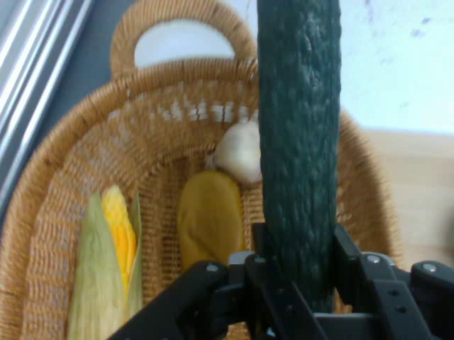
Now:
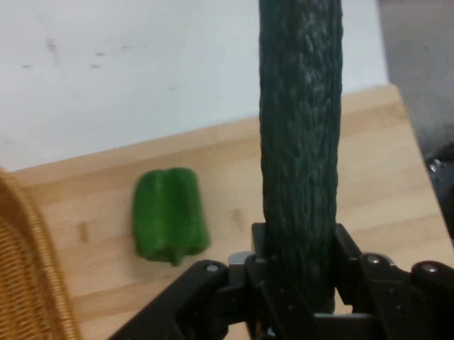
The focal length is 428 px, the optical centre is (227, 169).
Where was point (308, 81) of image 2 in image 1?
moved
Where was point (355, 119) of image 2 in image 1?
out of view
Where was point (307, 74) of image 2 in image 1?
moved
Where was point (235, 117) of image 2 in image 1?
out of view
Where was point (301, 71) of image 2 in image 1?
moved
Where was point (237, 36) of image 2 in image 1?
out of view
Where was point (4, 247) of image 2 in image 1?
hidden
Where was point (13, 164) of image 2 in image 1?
hidden
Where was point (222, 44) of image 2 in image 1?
out of view
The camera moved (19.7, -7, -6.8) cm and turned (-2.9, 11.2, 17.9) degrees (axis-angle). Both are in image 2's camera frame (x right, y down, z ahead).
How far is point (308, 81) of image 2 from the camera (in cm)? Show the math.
In image 1: it moved, so can't triangulate
Depth ≈ 14.2 cm
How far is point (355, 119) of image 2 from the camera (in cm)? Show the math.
In image 1: out of view, so can't triangulate
Depth ≈ 44.8 cm
